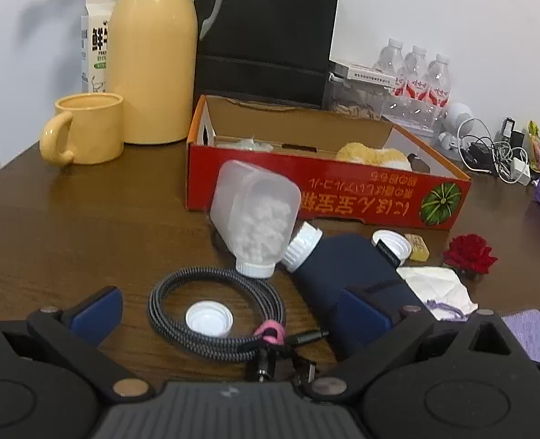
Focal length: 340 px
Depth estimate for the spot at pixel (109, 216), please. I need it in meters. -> 0.304m
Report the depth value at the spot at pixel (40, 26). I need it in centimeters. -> 55.6cm
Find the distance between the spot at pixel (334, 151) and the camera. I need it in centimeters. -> 56.0cm
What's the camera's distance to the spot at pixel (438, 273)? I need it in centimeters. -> 29.0cm
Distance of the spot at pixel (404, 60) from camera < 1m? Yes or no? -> yes
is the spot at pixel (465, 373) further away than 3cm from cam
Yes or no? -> yes
